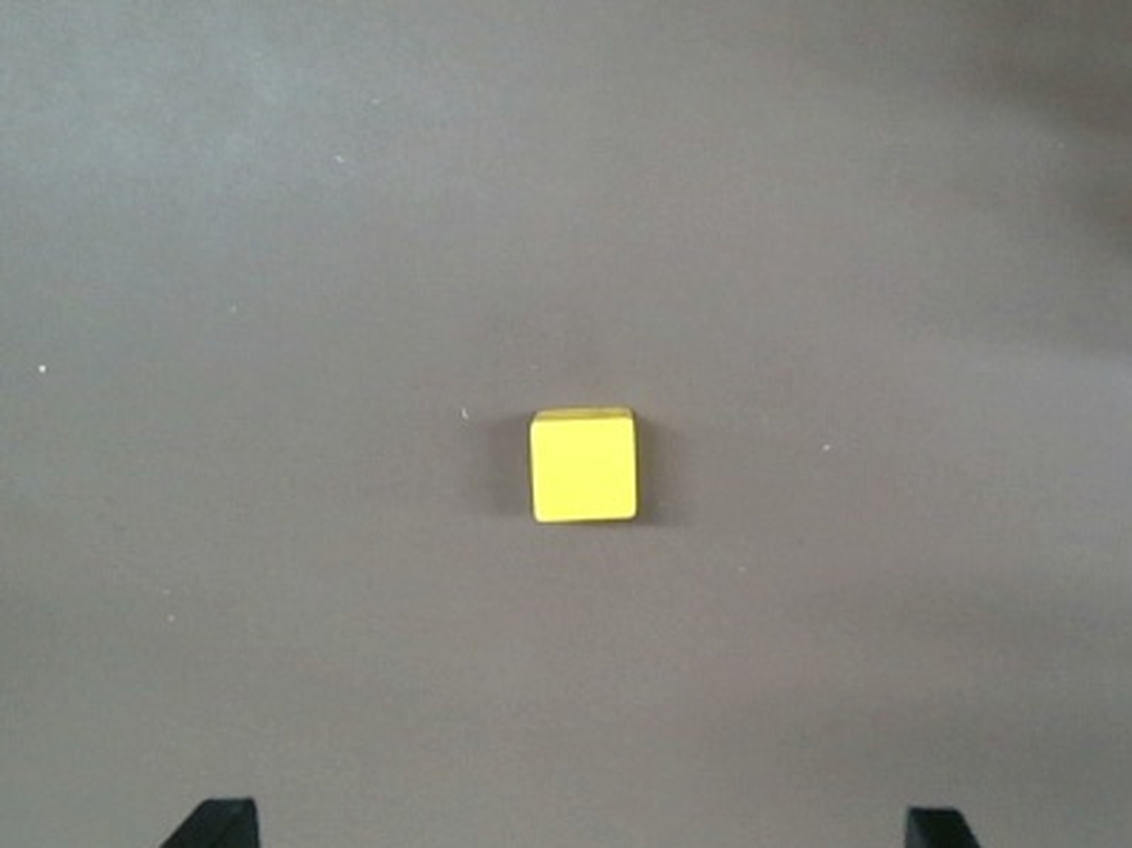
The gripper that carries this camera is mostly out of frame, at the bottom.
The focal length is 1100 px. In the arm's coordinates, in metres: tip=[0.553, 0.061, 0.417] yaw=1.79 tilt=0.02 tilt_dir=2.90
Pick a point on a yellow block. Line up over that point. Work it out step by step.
Yellow block: at (585, 466)
Going straight down, the gripper lands at: (630, 481)
Error right in the image ≈ -0.022 m
Error up in the image ≈ 0.008 m
Image right, in the arm's axes = (cos(yaw), sin(yaw)) = (cos(1.79), sin(1.79)) = (-0.217, 0.976)
Image up, in the arm's axes = (-sin(yaw), cos(yaw)) = (-0.976, -0.217)
Move = error right · image right + error up · image up = -0.022 · (-0.217, 0.976) + 0.008 · (-0.976, -0.217) = (-0.003, -0.023) m
Target = tip + move = (0.553, 0.061) + (-0.003, -0.023) = (0.550, 0.038) m
Distance to move = √((-0.003)² + (-0.023)²) = 0.023 m
Lined up to begin with (within 0.02 m)? 0.023 ≥ 0.02, so no
